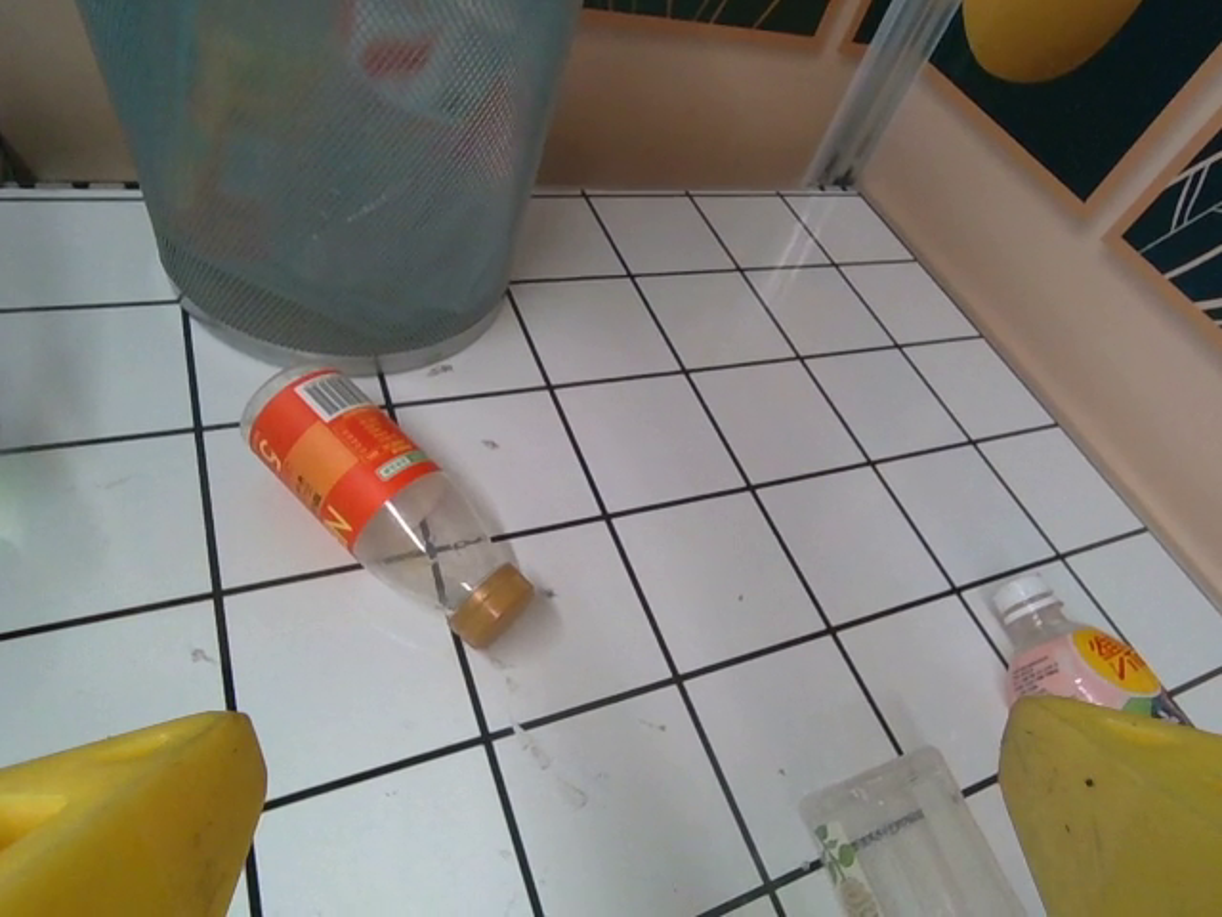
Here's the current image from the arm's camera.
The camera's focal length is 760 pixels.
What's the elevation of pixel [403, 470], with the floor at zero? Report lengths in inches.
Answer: 2 inches.
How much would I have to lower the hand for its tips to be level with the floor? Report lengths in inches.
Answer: 10 inches.
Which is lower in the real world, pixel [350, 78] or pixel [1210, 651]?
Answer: Pixel [1210, 651].
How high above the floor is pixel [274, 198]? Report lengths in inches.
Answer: 4 inches.
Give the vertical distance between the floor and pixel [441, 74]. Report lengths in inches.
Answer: 7 inches.
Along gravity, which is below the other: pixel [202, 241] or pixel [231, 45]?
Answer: Pixel [202, 241].
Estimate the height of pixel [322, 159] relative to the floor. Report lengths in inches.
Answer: 5 inches.
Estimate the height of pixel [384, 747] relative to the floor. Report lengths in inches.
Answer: 0 inches.
